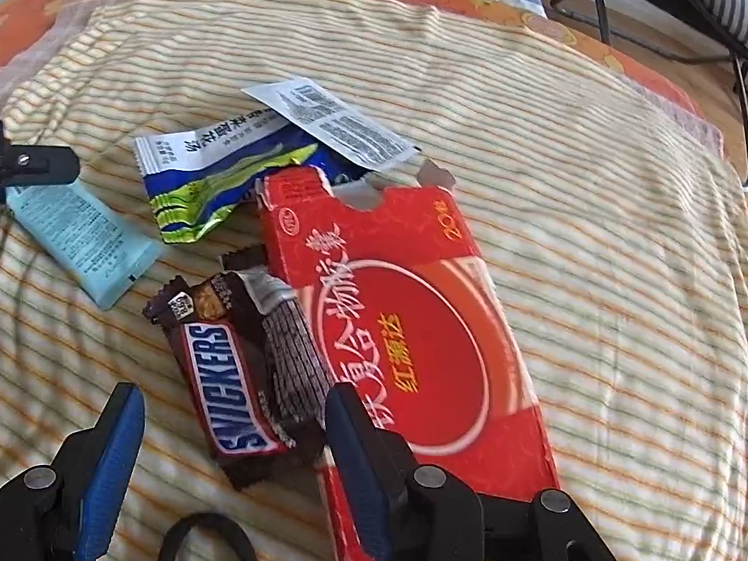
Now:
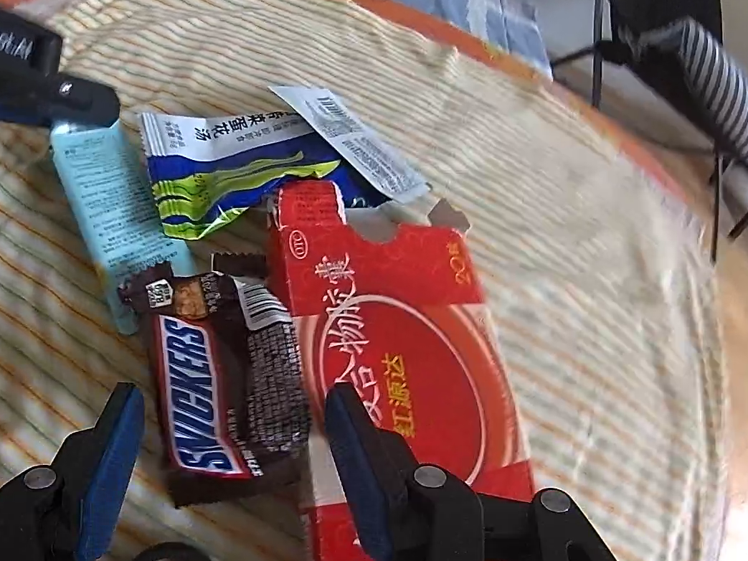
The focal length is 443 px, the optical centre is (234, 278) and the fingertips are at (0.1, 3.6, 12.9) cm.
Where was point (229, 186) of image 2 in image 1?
[219, 188]
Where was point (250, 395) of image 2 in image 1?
[273, 373]
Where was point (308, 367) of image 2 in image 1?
[311, 336]
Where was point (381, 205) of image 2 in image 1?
[363, 177]
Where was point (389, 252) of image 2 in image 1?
[377, 218]
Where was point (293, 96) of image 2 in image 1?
[269, 93]
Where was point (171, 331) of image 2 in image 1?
[196, 335]
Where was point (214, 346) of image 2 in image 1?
[235, 338]
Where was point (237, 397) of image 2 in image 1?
[262, 379]
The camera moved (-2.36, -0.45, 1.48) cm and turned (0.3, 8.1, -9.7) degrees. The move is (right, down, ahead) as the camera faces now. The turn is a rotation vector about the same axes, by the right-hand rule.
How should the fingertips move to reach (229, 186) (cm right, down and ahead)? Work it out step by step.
Match in image 1: (219, 188)
Lens distortion: small
With the camera's turn undone = (219, 188) rotated by (-0.3, -8.1, 9.7) degrees = (171, 183)
Shift in x = 171 - 229 = -58 px
Pixels from centre = 171 - 234 = -63 px
Depth = (focal length × move right - pixels from centre × move ahead) / shift = (443 × (-2.36) - (-63) × 1.48) / (-58) = (-1045.48 - (-93.24)) / (-58) = -952.24 / (-58) = 16.4 cm
Right of the camera = (x - centre x) × depth / focal length = (229 - 234) × 16.4 / 443 = -0.2 cm
Down from the camera = (y - centre y) × depth / focal length = (186 - 278) × 16.4 / 443 = -3.4 cm
Offset = (right, down, depth) - fingertips = (-0.2, -3.4, 16.4) - (0.1, 3.6, 12.9) = (-0.3, -7.0, 3.5) cm
Between the fingers? no
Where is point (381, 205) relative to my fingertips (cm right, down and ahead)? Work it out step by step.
Match in image 1: (363, 177)
Lens distortion: small
With the camera's turn undone = (363, 177) rotated by (-0.3, -8.1, 9.7) degrees = (312, 200)
Shift in x = 312 - 381 = -69 px
Pixels from centre = 312 - 234 = 78 px
Depth = (focal length × move right - pixels from centre × move ahead) / shift = (443 × (-2.36) - 78 × 1.48) / (-69) = (-1045.48 - 115.44) / (-69) = -1160.92 / (-69) = 16.8 cm
Right of the camera ≈ 5.9 cm
Down from the camera ≈ -2.9 cm
Offset = (right, down, depth) - fingertips = (5.9, -2.9, 16.8) - (0.1, 3.6, 12.9) = (5.8, -6.5, 3.9) cm
Between the fingers? no
